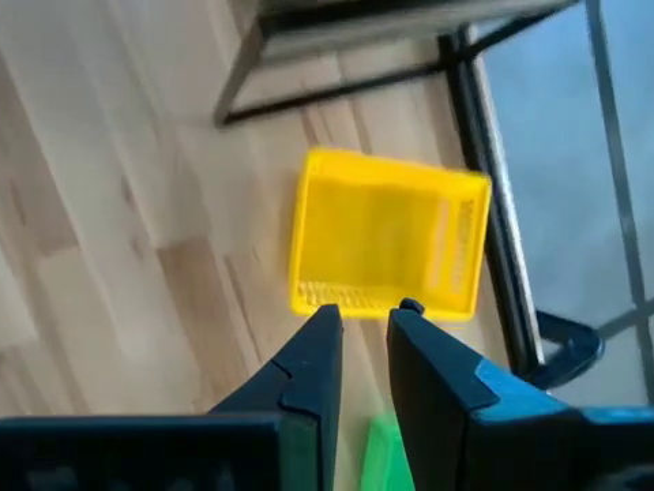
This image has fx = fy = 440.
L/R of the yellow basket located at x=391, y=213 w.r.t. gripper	right
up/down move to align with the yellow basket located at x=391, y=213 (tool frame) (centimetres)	5.1 down
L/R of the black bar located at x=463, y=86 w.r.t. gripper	right
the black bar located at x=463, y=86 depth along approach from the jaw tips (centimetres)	30.8
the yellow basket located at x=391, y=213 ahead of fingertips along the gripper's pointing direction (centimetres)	26.6
